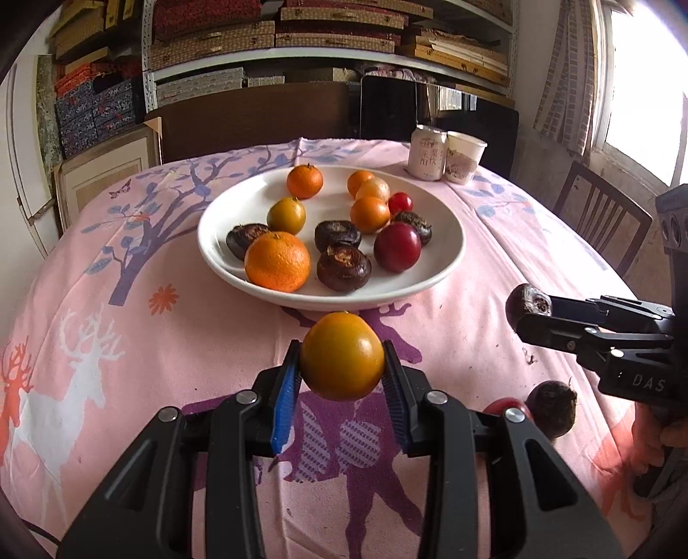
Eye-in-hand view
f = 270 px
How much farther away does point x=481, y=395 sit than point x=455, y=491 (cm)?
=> 10.8 cm
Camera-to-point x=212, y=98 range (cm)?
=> 80.0 cm
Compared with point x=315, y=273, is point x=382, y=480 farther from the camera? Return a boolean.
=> False
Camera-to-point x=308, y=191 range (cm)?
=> 30.8 cm
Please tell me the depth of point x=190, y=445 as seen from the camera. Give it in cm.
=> 6.1 cm
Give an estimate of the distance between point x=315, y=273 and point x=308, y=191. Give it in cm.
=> 13.9 cm
